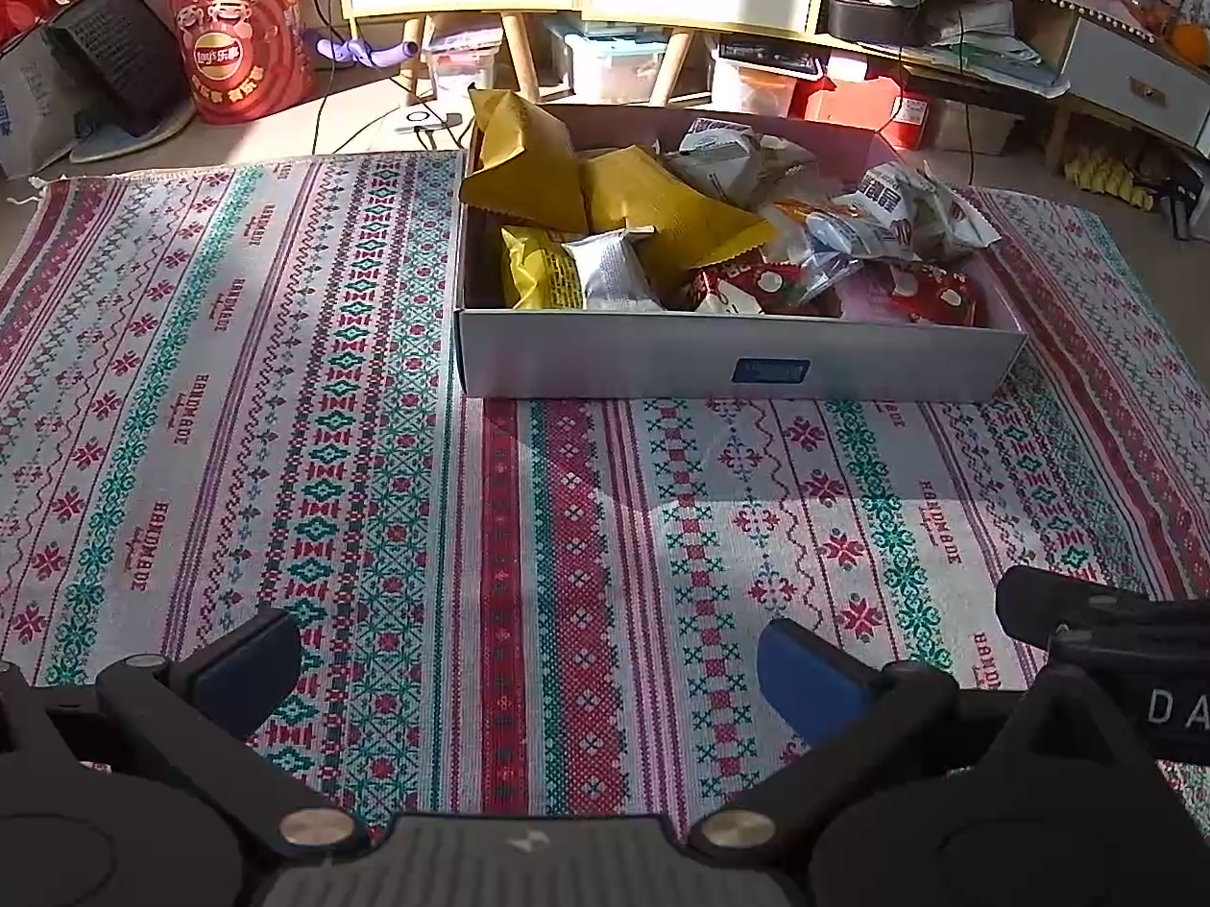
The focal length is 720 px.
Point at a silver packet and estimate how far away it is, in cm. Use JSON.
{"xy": [613, 270], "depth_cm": 27.1}
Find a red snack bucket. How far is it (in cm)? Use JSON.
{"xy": [233, 49], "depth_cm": 105.6}
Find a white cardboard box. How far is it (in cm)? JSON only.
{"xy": [647, 361], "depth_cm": 27.4}
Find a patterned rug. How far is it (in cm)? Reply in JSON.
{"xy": [262, 413], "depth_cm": 29.0}
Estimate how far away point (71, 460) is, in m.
0.274
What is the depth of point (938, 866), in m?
0.048
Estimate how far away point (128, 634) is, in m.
0.224
